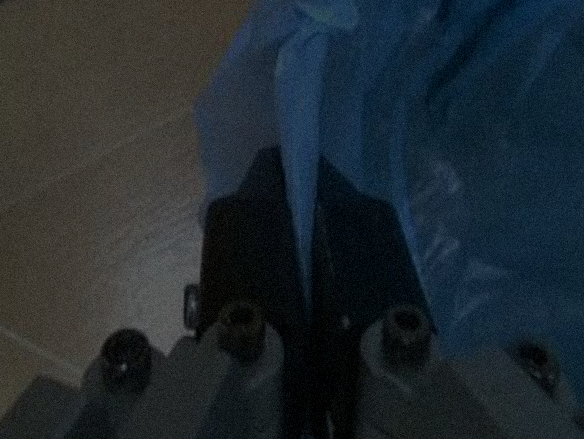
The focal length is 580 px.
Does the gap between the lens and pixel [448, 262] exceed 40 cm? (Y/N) N.
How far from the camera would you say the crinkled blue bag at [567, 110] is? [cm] Approx. 24.5 cm.
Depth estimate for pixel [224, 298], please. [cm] Approx. 9.9 cm.
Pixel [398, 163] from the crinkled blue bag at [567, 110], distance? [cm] Approx. 7.0 cm.
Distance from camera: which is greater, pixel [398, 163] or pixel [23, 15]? Pixel [23, 15].
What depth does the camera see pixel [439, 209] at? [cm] Approx. 26.1 cm.
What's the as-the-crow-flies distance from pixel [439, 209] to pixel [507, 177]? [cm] Approx. 3.0 cm.
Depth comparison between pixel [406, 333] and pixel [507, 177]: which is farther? Pixel [507, 177].
